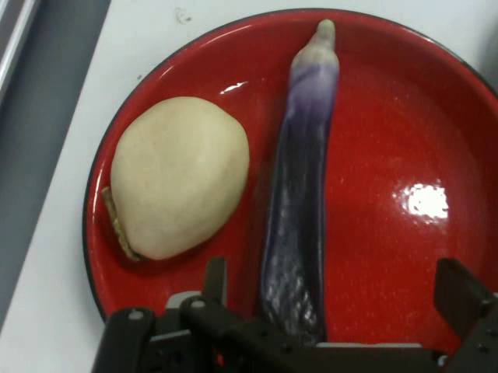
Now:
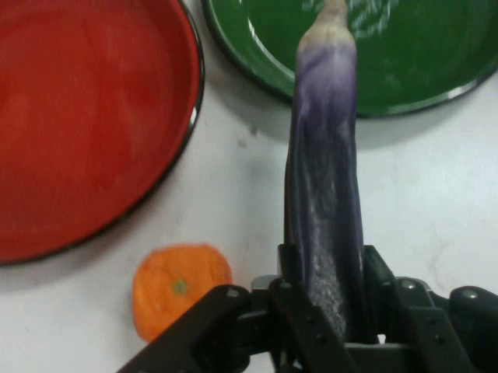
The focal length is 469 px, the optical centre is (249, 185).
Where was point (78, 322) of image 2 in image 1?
out of view
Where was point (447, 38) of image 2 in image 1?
out of view
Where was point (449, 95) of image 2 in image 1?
out of view
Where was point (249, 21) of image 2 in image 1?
out of view
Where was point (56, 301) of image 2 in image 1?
out of view
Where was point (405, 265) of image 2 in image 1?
out of view
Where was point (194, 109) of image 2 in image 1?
out of view
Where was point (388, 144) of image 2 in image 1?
out of view
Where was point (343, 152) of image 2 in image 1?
moved
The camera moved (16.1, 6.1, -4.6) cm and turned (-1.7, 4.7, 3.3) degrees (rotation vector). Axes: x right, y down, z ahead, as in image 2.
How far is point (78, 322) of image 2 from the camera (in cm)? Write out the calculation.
In image 1: out of view, so can't triangulate
Depth by eye ~ 29.1 cm
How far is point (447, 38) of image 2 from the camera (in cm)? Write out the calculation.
In image 1: out of view, so can't triangulate
Depth by eye ~ 33.5 cm
